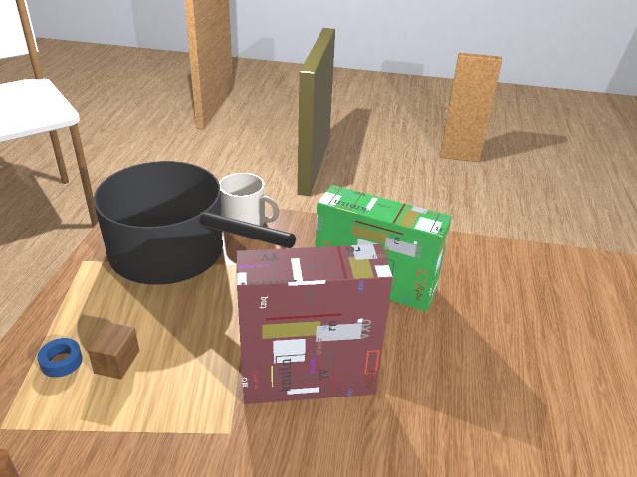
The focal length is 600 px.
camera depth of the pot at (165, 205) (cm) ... 110
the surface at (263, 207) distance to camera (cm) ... 109
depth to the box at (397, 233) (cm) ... 88
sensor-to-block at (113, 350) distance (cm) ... 79
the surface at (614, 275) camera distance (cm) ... 103
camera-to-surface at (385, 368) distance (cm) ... 85
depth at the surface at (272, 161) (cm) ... 278
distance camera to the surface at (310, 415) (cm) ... 78
